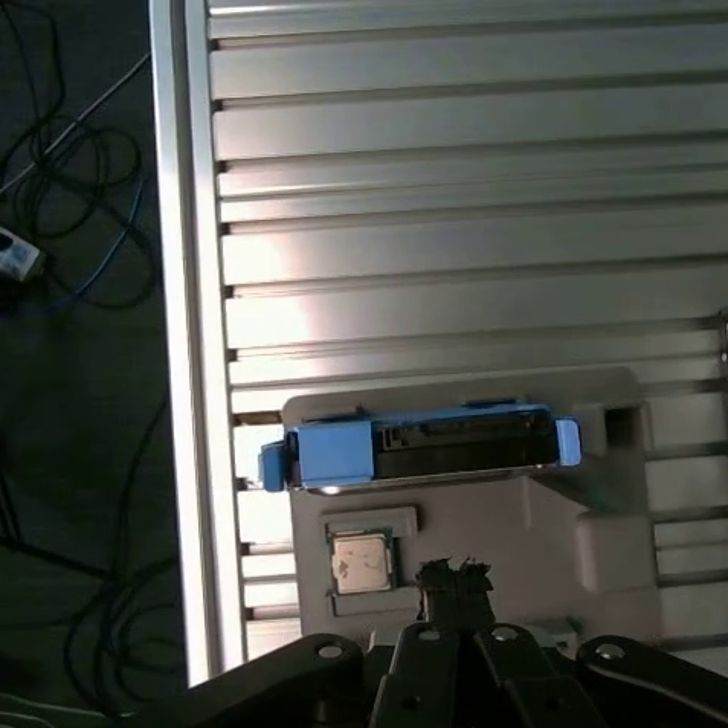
Operator: Quick check: the square silver chip wider than 1.4cm?
1) No 2) Yes
Robot: 2
Operator: Need depth of the square silver chip from the camera.
1) 16.6cm 2) 153.5cm 3) 73.1cm 4) 34.8cm
Robot: 4
